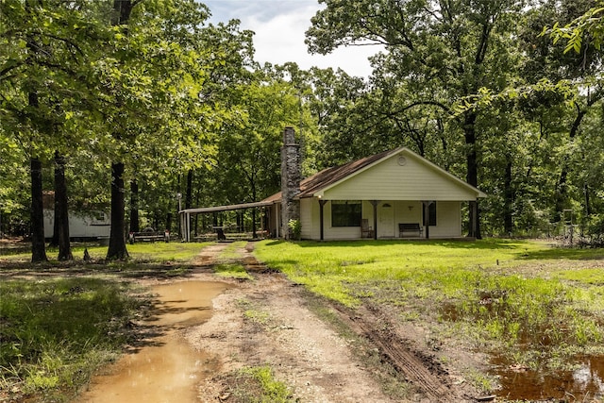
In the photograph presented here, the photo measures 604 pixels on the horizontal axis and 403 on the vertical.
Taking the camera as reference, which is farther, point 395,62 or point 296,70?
point 296,70

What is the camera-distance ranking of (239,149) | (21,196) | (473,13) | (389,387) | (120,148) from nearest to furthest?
(389,387)
(120,148)
(473,13)
(21,196)
(239,149)

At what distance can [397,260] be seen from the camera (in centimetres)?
1491

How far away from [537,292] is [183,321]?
249 inches

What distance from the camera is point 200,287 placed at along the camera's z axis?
34.8 ft

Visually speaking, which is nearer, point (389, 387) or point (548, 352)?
point (389, 387)

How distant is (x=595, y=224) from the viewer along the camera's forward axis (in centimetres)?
1942

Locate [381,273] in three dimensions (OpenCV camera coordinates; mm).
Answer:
(2044, 1839, 11852)

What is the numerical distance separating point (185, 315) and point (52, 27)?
4652mm

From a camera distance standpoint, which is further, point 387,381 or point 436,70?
point 436,70

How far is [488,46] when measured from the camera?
27.9 m

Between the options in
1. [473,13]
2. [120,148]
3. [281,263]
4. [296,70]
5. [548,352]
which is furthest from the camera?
[296,70]

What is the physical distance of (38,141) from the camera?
29.4 feet

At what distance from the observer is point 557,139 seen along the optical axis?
34.3 meters

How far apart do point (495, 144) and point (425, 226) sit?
622 cm

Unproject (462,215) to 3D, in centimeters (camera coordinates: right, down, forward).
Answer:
(1471, 129, 4225)

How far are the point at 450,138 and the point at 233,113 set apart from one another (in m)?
24.0

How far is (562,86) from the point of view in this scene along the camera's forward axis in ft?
12.1

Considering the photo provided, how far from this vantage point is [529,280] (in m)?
9.73

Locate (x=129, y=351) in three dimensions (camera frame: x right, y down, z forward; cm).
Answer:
(-213, 186, 571)

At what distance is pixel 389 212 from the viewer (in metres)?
27.5

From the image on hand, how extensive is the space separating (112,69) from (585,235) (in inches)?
805

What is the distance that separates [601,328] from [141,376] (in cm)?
573
